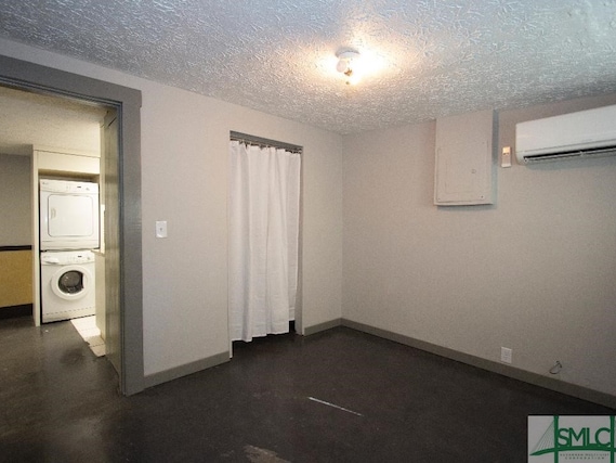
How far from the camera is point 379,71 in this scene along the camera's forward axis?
2.11 meters

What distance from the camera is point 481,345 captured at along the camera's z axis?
294 cm

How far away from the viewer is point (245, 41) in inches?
69.0

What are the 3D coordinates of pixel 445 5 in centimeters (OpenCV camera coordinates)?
(64, -105, 148)

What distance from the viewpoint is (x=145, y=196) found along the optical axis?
2.31 metres

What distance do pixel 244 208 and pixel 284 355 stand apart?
151 centimetres

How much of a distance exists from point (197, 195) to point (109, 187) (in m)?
0.74

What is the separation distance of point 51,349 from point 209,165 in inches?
99.4

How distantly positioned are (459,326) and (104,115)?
387 centimetres

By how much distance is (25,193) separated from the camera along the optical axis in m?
4.56

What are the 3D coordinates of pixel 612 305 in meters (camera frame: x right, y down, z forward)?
(2.23, 0.54, 2.39)

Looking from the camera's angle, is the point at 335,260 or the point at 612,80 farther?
the point at 335,260

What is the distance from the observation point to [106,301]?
9.11ft

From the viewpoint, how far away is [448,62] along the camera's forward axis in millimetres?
2006

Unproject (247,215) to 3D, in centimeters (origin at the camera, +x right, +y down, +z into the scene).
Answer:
(-63, -17, 318)

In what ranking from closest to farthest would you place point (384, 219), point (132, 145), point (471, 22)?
point (471, 22), point (132, 145), point (384, 219)

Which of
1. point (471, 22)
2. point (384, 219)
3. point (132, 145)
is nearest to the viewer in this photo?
point (471, 22)

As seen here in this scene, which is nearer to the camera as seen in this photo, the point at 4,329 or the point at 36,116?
the point at 36,116

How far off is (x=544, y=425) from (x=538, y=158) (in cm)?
188

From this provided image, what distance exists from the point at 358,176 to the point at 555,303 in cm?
220

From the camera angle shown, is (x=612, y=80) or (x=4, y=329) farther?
(x=4, y=329)

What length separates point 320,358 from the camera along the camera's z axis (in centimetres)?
299

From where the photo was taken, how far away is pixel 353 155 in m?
3.82
